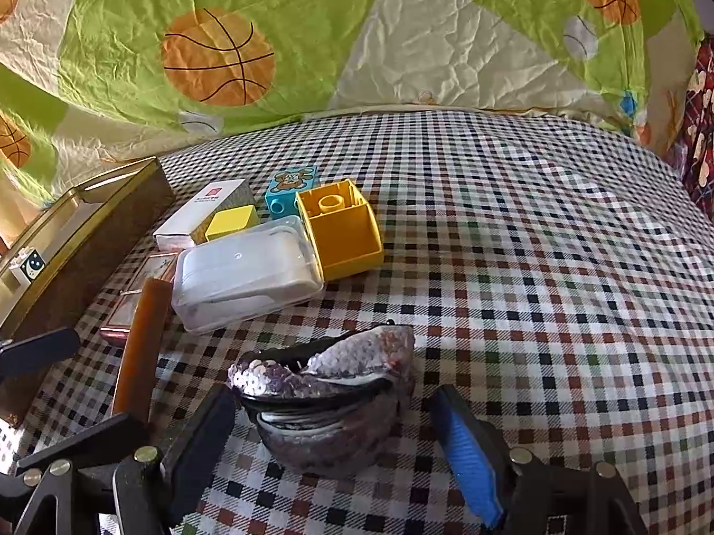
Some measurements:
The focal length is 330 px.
**Question:** How far away from the viewer does the checked cloth sit?
**Answer:** I'd say 5 inches.

**Question:** Ranking the big yellow block and the sequined purple pouch by distance from the camera, which comes out farther?
**Answer:** The big yellow block, by depth.

**Question:** Not the pixel distance, the real one: how far is the checked cloth near [565, 308] from the big yellow block near [341, 232]?
**Answer:** Roughly 5 inches.

